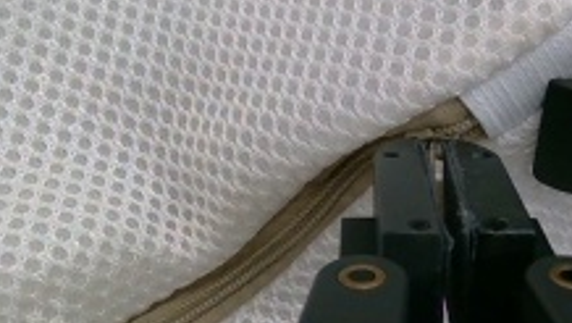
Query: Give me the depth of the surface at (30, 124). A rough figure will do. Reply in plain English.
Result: Its depth is about 6 inches.
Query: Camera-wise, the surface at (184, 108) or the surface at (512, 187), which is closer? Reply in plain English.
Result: The surface at (512, 187) is nearer the lens.
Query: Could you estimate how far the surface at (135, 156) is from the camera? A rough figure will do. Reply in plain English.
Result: It's 6 inches away.
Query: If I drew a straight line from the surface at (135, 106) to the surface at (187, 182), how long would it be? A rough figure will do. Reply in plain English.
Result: My estimate is 1 inch.
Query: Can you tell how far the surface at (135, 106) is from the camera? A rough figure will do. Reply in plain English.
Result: The depth is 6 inches.
